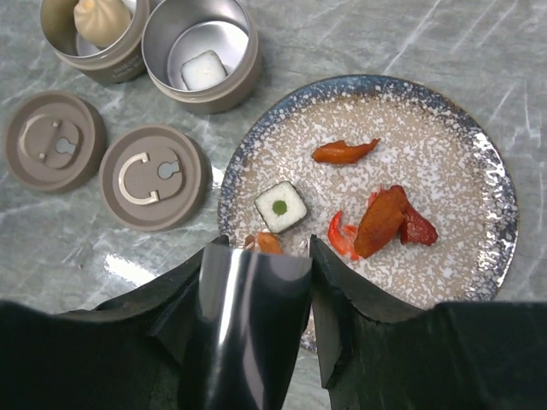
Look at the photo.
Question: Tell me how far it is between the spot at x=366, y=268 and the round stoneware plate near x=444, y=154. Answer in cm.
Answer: I'd say 13.4 centimetres.

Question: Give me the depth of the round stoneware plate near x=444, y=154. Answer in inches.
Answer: Looks like 12.7 inches.

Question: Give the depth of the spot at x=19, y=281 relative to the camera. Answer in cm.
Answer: It's roughly 37.6 centimetres from the lens.

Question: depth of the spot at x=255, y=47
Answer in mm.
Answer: It's 320 millimetres away.

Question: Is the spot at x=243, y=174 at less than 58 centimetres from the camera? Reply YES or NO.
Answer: YES

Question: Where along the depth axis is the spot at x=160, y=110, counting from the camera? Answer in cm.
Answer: That's 37.6 centimetres.

